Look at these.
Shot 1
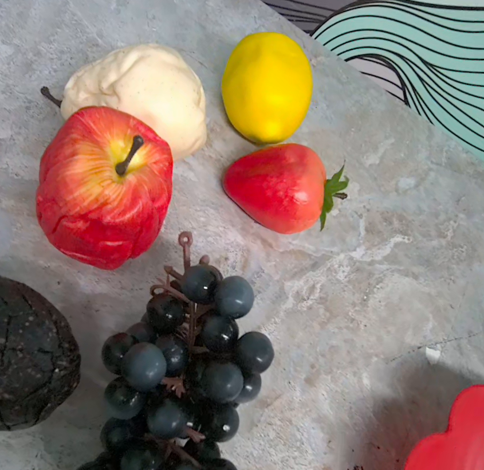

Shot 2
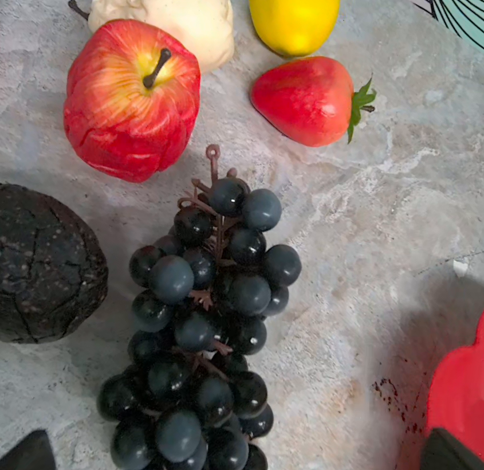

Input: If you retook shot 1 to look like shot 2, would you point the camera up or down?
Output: down
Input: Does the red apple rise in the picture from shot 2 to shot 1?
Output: no
